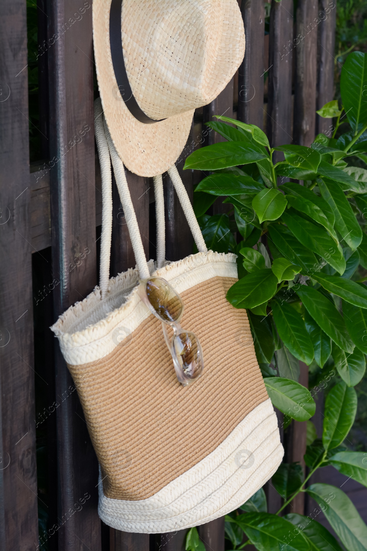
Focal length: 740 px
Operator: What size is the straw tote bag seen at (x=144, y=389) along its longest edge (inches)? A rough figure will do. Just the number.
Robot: 22
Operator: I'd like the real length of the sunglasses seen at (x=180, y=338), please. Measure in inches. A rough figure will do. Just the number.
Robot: 6
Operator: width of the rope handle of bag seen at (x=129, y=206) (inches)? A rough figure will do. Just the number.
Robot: 4
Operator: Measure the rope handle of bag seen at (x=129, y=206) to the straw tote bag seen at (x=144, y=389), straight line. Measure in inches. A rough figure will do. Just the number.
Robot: 9
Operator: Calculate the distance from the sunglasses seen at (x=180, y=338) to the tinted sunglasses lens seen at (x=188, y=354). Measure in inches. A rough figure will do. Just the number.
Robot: 1
